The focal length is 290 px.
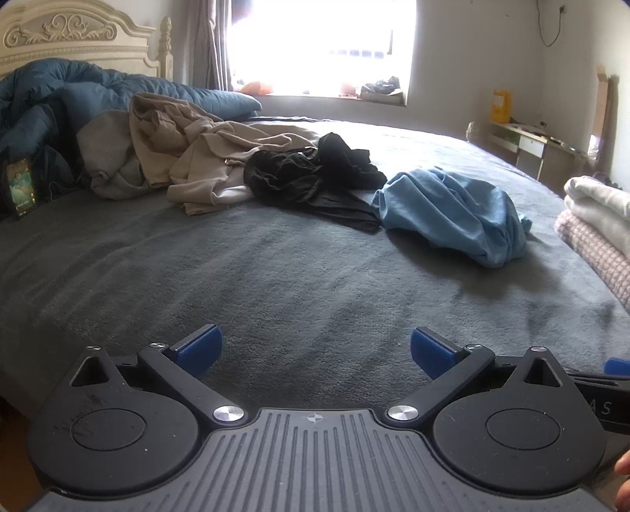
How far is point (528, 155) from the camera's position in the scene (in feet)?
4.785

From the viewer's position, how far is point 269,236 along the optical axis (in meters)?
0.361

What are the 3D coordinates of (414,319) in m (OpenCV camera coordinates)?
(0.089, 0.053, 0.255)

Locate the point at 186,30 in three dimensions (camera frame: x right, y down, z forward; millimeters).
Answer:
(-995, -1760, 1590)

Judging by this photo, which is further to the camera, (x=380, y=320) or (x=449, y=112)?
(x=449, y=112)

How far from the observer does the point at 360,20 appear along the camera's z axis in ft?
6.847

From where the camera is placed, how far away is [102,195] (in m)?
0.470

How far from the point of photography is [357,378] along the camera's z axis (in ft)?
0.662

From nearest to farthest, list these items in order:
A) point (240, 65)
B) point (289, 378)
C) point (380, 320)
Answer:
point (289, 378), point (380, 320), point (240, 65)

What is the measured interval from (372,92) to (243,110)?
1267 mm

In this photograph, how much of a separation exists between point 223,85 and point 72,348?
220.7 centimetres

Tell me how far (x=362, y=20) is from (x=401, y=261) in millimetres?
2886

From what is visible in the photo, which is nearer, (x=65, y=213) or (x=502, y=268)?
(x=502, y=268)

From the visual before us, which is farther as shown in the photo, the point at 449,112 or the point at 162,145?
the point at 449,112

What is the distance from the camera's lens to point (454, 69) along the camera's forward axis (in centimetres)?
171.7

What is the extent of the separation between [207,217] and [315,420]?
0.393m

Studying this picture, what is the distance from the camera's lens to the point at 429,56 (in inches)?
67.47

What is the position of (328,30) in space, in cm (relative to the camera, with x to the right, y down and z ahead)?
(11.1, -214.3, 215.0)

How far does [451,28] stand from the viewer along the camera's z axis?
1.551 metres

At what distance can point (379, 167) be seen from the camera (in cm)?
68.9

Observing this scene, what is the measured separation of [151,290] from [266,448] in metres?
0.265

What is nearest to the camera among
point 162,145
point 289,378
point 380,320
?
point 289,378

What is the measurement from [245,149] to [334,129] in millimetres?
692
